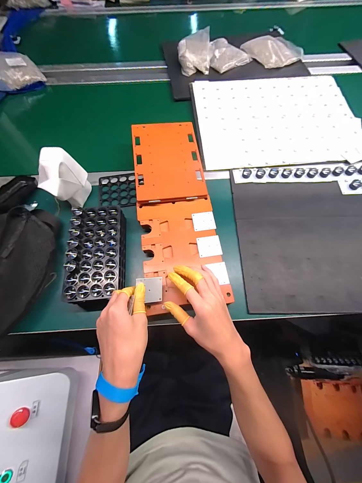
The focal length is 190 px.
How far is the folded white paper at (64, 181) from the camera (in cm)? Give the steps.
Edge pixels: (61, 148), (61, 200)
Real span ~ 11.9 cm
Span in the image = 200 - 148 = 52 px
Distance = focal length * real span / span in the image = 190 * 11.9 / 52 = 43.5 cm
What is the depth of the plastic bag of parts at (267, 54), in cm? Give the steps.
Edge pixels: (249, 56), (302, 48)
Real span ~ 19.5 cm
Span in the image = sqrt((302 - 249)**2 + (56 - 48)**2) = 54 px
Distance = focal length * real span / span in the image = 190 * 19.5 / 54 = 68.6 cm
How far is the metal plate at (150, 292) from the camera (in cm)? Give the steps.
Edge pixels: (135, 284), (162, 284)
Real span ~ 4.7 cm
Span in the image = 162 - 135 = 27 px
Distance = focal length * real span / span in the image = 190 * 4.7 / 27 = 33.1 cm
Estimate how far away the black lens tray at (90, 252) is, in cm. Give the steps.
Edge pixels: (95, 207), (91, 311)
Real span ~ 21.2 cm
Span in the image = sqrt((95 - 91)**2 + (311 - 207)**2) = 104 px
Distance = focal length * real span / span in the image = 190 * 21.2 / 104 = 38.7 cm
